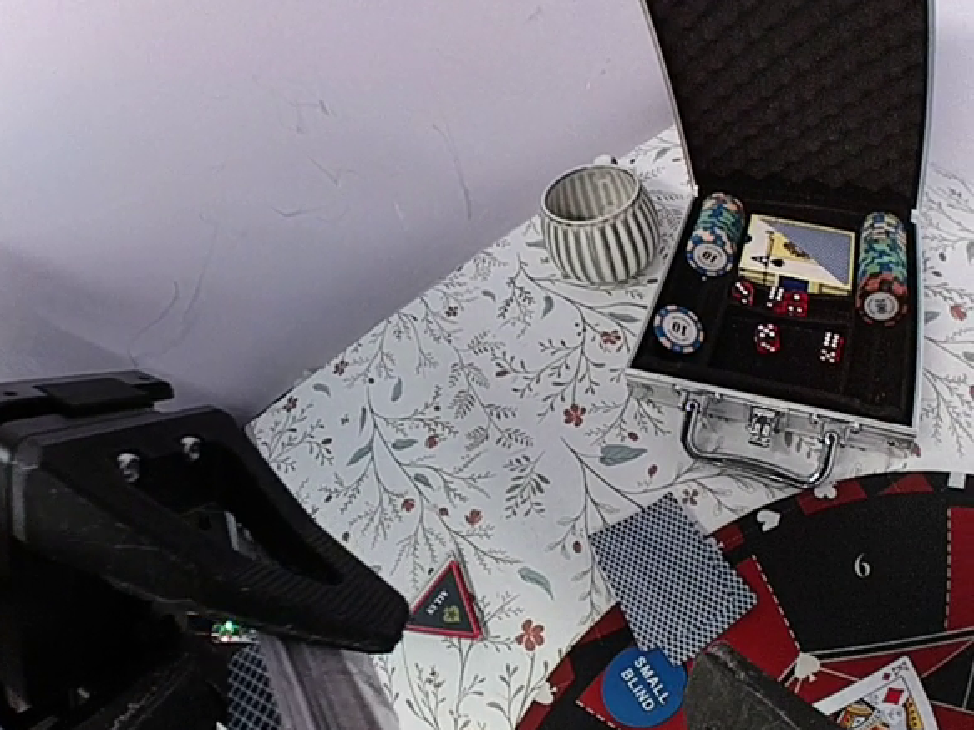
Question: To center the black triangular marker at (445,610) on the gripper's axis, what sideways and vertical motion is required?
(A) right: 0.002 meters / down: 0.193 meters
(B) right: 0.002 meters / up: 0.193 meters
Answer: A

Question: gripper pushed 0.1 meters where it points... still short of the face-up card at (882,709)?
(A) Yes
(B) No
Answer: B

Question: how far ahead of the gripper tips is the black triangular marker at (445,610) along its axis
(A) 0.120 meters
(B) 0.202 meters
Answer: B

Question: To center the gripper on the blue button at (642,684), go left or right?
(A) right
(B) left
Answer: A

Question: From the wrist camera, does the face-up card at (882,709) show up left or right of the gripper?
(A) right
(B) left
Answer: A

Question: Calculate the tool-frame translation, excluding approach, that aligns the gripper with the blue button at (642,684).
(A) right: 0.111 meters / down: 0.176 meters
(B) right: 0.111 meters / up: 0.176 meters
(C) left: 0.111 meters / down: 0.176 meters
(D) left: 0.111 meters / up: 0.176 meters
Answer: A

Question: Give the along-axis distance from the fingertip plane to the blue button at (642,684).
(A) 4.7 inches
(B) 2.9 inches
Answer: A

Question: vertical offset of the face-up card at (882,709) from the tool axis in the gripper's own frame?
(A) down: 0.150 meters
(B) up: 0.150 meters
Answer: A

